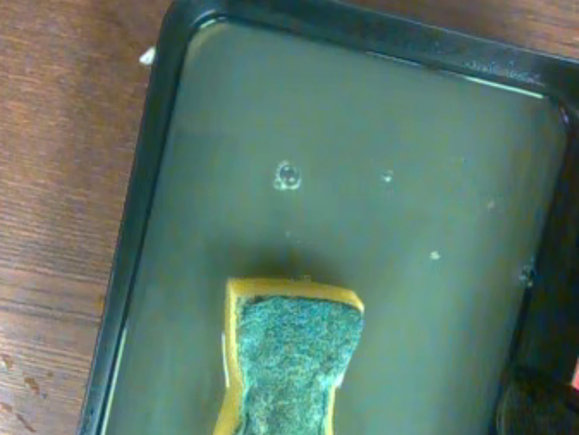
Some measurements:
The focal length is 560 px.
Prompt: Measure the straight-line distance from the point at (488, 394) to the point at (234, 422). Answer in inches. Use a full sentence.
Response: A straight line from the point at (488, 394) to the point at (234, 422) would be 4.7 inches long.

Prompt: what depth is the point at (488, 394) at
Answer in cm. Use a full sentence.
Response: Along the camera's viewing axis, the point at (488, 394) is 27.0 centimeters out.

